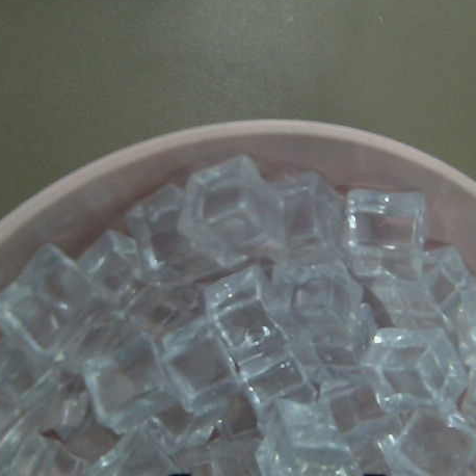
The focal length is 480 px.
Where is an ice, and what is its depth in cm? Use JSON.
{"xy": [414, 367], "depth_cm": 15.1}
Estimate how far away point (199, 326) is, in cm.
16.0
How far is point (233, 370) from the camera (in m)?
0.163
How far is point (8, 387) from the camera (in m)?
0.129
